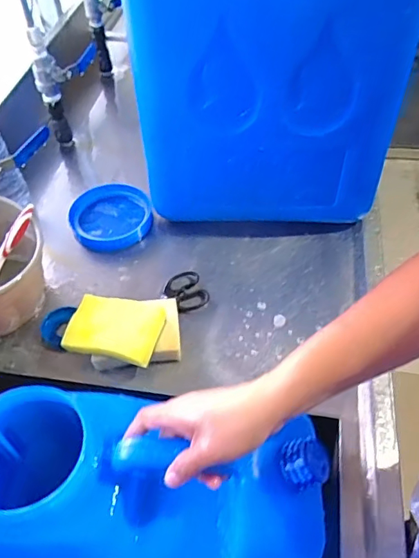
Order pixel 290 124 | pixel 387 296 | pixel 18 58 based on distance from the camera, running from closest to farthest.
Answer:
pixel 387 296 → pixel 290 124 → pixel 18 58

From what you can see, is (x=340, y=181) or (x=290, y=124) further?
(x=340, y=181)

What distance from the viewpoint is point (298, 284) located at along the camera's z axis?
66.7 cm

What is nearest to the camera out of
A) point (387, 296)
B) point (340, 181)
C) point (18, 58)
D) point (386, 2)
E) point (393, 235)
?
point (387, 296)

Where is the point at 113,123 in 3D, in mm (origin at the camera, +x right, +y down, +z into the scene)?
(-207, -336, 1070)

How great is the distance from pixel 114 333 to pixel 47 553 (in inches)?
8.86

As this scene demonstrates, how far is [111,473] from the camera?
16.67 inches

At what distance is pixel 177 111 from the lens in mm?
576

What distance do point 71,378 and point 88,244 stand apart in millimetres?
206

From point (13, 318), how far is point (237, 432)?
0.35 meters

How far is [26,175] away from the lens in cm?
77.5

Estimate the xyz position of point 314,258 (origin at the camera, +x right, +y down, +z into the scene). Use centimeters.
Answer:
(14.9, -2.9, 69.7)

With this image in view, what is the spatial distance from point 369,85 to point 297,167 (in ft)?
0.41

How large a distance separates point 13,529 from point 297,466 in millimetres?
235

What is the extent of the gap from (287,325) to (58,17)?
82.0cm

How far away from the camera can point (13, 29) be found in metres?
0.73

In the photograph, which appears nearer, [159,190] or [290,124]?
[290,124]

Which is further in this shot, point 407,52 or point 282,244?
point 282,244

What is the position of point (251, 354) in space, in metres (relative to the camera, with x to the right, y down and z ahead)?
(0.052, 0.092, 0.598)

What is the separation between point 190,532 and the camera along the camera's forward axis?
425 millimetres

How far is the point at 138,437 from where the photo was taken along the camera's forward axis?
16.44 inches

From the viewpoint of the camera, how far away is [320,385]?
0.38m

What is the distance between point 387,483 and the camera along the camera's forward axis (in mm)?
494
